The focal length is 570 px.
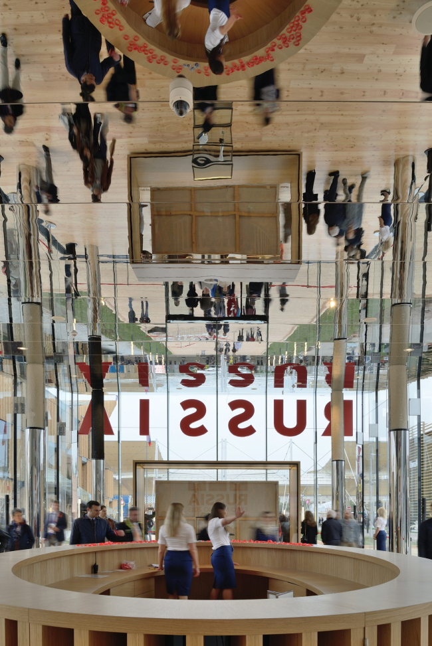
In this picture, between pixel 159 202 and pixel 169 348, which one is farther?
pixel 169 348

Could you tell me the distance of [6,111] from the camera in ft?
19.1

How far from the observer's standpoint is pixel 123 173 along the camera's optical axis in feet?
23.2

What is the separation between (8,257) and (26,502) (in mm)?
7791

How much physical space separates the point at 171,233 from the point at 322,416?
10.7m

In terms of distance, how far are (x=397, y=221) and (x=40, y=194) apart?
503 cm

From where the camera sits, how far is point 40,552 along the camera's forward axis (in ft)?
18.6

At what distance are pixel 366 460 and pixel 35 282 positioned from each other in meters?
10.5

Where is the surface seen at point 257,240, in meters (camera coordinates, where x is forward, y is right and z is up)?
(7.41, 0.54, 1.06)

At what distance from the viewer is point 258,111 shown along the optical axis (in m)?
5.83

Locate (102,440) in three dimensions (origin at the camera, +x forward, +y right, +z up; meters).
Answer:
(15.64, -3.11, -3.21)

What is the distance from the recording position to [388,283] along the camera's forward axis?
10461mm

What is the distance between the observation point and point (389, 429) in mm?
12156

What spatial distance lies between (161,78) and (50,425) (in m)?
12.4

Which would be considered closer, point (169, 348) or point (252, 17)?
point (252, 17)

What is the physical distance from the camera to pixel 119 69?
5258 mm

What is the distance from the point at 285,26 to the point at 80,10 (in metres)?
1.62

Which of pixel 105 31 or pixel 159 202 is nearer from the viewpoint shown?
pixel 105 31

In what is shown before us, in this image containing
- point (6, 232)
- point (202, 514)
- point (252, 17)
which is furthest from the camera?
point (202, 514)

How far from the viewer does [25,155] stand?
667cm

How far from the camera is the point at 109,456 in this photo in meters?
16.1

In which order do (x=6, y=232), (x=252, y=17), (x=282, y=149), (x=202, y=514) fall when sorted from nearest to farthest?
(x=252, y=17)
(x=282, y=149)
(x=6, y=232)
(x=202, y=514)

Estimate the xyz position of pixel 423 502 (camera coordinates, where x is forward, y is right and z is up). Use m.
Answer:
(15.08, 5.44, -4.73)
